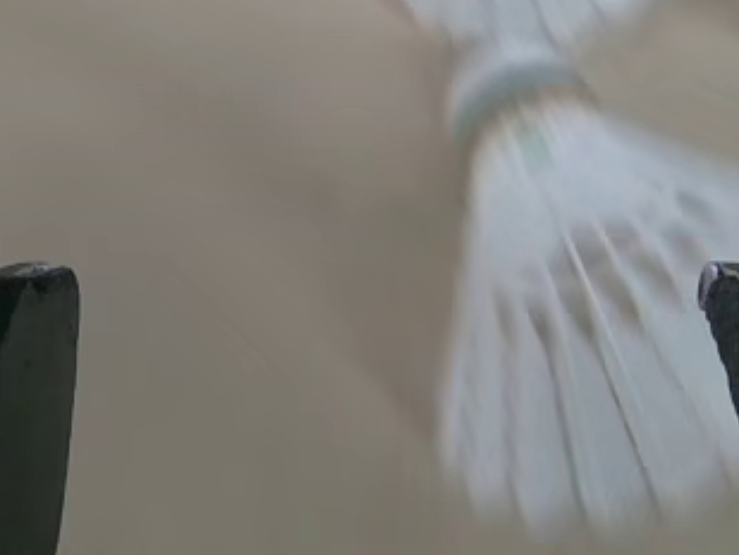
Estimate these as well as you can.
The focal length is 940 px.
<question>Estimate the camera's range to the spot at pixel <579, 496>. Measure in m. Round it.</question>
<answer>0.14</answer>
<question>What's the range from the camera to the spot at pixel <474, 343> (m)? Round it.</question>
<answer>0.16</answer>
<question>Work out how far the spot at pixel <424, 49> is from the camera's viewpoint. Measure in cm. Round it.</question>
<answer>20</answer>
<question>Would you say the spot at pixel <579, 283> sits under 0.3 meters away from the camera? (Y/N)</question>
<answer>Y</answer>
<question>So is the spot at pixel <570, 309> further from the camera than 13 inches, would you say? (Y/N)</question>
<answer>N</answer>
